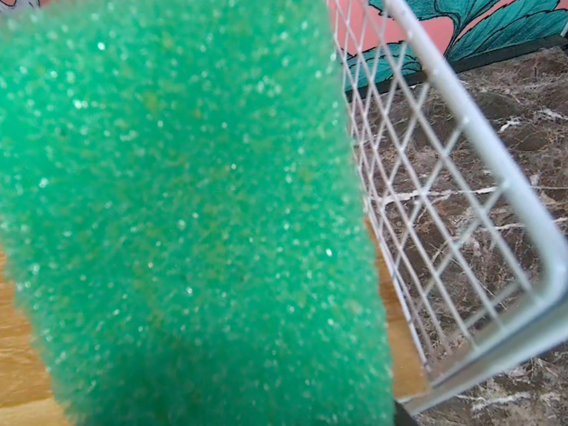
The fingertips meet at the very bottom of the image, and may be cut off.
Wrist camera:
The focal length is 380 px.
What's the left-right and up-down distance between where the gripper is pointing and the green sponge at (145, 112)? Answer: Left by 16 mm, up by 72 mm.
